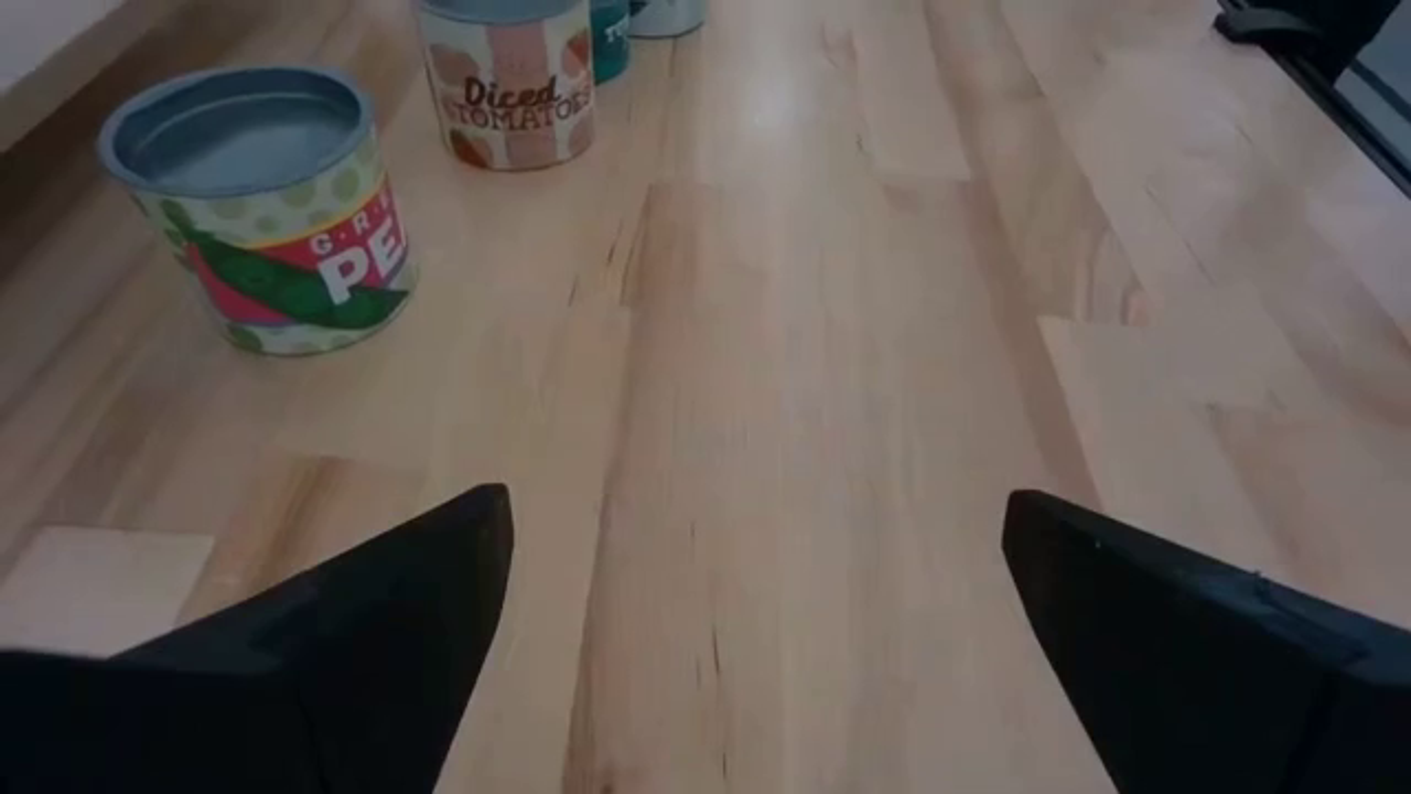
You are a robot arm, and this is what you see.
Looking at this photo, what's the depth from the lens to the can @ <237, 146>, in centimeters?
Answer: 19.8
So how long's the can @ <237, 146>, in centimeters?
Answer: 8.4
